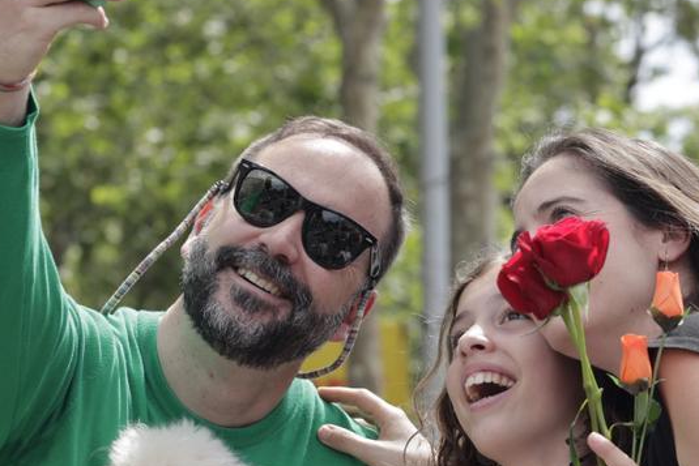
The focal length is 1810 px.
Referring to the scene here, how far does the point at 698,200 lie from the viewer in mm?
3169

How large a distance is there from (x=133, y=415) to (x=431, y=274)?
7.63 meters

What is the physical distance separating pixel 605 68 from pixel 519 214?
15.3 metres

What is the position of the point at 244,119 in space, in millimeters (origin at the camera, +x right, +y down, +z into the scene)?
(-918, -995, 15946)

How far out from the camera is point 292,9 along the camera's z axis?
17.1 m

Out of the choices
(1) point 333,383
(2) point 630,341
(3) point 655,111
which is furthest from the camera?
(3) point 655,111

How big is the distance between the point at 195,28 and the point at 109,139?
1284mm

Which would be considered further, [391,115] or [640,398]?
[391,115]

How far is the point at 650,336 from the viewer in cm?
306

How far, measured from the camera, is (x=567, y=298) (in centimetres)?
262

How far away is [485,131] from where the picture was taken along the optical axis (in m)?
12.8

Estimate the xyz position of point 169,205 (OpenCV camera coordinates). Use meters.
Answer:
(-1.64, -0.25, 16.46)

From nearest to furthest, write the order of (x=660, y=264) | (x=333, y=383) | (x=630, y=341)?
(x=630, y=341) → (x=660, y=264) → (x=333, y=383)

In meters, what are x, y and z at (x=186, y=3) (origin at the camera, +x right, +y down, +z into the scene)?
(-1.50, -2.11, 16.74)

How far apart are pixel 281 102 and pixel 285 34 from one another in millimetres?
729

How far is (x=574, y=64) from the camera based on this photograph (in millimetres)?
18346

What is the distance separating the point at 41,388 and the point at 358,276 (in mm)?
697

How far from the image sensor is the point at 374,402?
3.95 m

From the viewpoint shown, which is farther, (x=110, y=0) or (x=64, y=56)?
(x=64, y=56)

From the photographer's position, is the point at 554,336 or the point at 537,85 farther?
the point at 537,85

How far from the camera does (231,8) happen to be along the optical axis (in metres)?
16.9

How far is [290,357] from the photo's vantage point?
135 inches

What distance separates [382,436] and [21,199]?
3.99 feet
